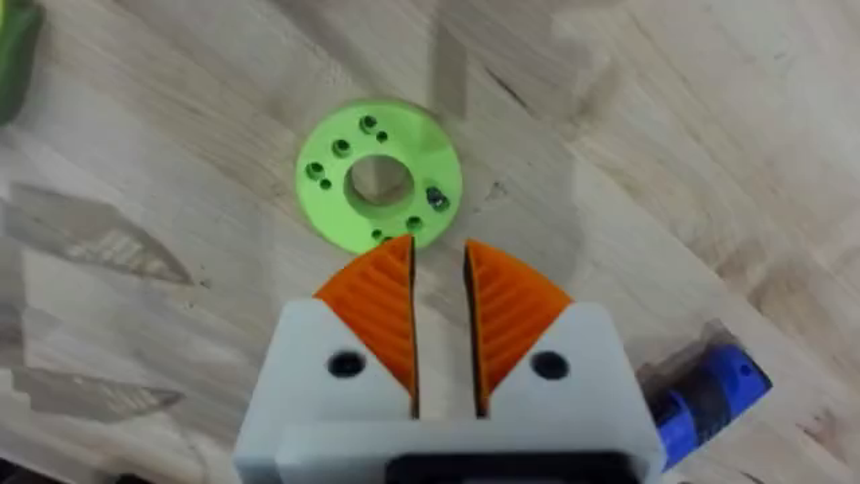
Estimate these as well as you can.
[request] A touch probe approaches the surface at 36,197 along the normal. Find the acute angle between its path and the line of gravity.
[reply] ~0 deg.
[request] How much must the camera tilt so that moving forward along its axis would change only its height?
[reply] ~28 deg.
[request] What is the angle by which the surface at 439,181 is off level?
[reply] ~2 deg.
